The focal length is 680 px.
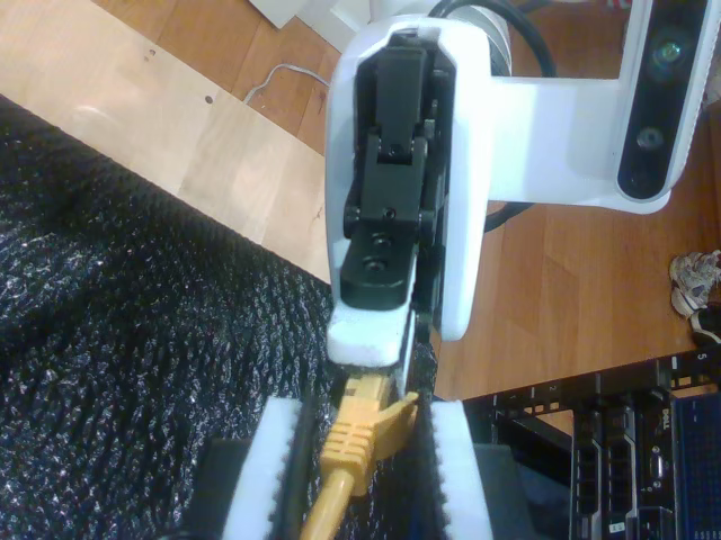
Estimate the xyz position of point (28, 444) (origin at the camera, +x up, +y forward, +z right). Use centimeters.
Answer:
(-10.1, 39.2, -19.3)

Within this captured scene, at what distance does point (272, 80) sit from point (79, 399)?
1.640 meters

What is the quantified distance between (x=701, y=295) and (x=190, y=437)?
2920mm

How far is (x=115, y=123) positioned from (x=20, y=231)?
0.691 feet

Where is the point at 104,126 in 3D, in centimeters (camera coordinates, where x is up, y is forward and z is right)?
(12.1, 59.0, -22.6)

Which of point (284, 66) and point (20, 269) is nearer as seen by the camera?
point (20, 269)

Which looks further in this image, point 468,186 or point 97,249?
point 97,249

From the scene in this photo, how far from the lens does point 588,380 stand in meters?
0.565

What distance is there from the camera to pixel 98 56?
1.993 ft

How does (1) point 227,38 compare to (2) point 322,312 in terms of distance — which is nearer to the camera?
(2) point 322,312

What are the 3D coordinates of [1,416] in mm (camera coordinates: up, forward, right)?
(-84, 387, -205)

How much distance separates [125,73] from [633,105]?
0.511 m

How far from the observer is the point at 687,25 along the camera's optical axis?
0.213 meters

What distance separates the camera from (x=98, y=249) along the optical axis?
44.2 cm

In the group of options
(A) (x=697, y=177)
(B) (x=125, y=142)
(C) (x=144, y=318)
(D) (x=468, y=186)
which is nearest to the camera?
(D) (x=468, y=186)

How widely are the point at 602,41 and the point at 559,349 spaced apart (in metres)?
1.477

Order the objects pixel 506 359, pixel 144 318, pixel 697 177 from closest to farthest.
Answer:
pixel 144 318 < pixel 506 359 < pixel 697 177

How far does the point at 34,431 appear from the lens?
39.5 centimetres

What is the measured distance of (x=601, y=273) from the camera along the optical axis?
258.1 centimetres

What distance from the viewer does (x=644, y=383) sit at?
20.59 inches

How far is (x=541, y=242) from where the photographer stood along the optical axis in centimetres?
238.4

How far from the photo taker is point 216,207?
2.086 ft

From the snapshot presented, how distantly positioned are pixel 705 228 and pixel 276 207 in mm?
3154
